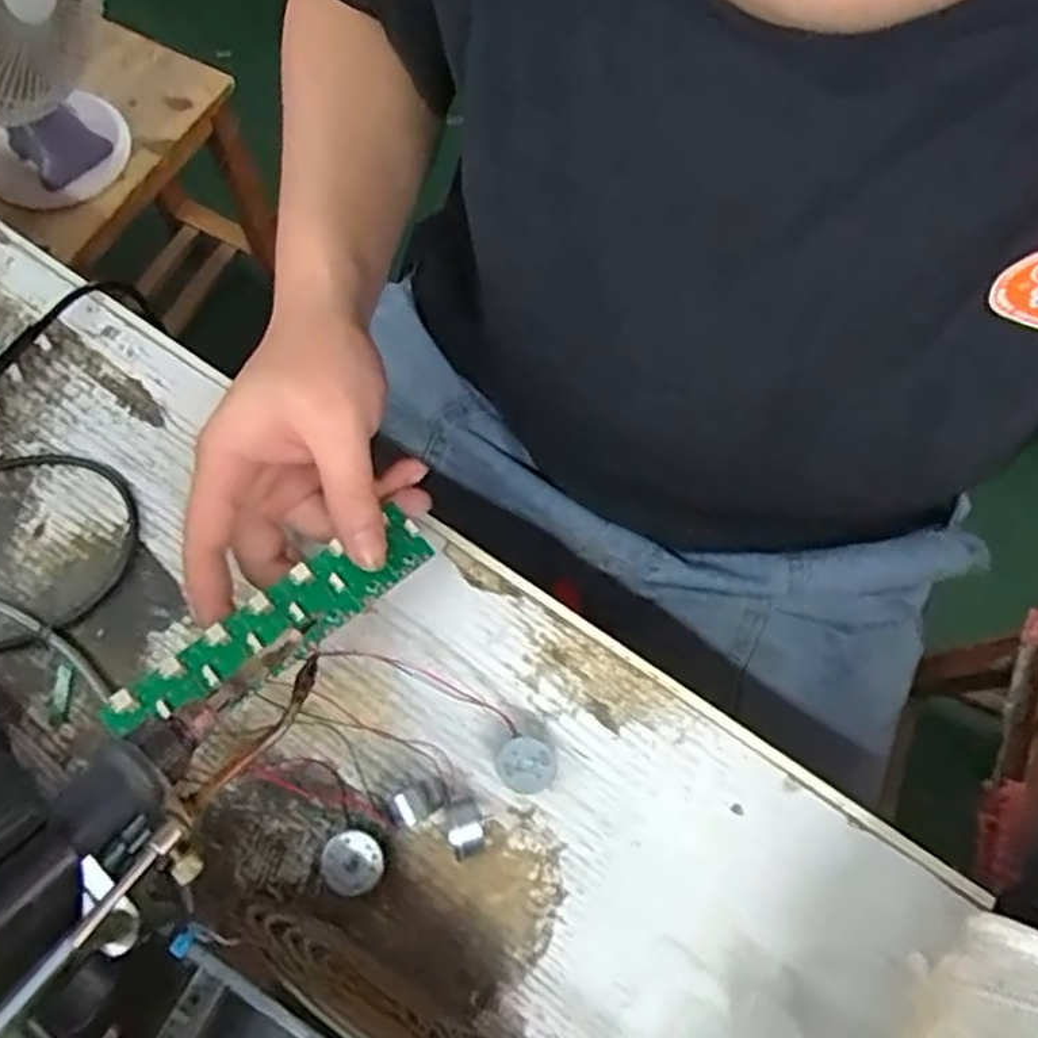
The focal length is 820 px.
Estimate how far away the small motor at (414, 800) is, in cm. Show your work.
Edges: (389, 803), (444, 803)
Actual span ≈ 2.2 cm
Span in the image = 444 - 389 = 55 px
Depth = focal length × actual span / span in the image = 820 × 2.2 / 55 = 32.8 cm
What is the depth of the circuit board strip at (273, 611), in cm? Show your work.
Edges: (120, 736), (417, 526)
Actual span ≈ 14.4 cm
Span in the image = √((417 - 120)² + (736 - 526)²) = 364 px
Depth = focal length × actual span / span in the image = 820 × 14.4 / 364 = 32.4 cm
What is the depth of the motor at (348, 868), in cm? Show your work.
Edges: (352, 829), (352, 898)
Actual span ≈ 2.7 cm
Span in the image = 898 - 829 = 69 px
Depth = focal length × actual span / span in the image = 820 × 2.7 / 69 = 32.1 cm
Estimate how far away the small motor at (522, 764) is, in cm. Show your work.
Edges: (495, 764), (557, 764)
Actual span ≈ 2.5 cm
Span in the image = 557 - 495 = 62 px
Depth = focal length × actual span / span in the image = 820 × 2.5 / 62 = 33.1 cm
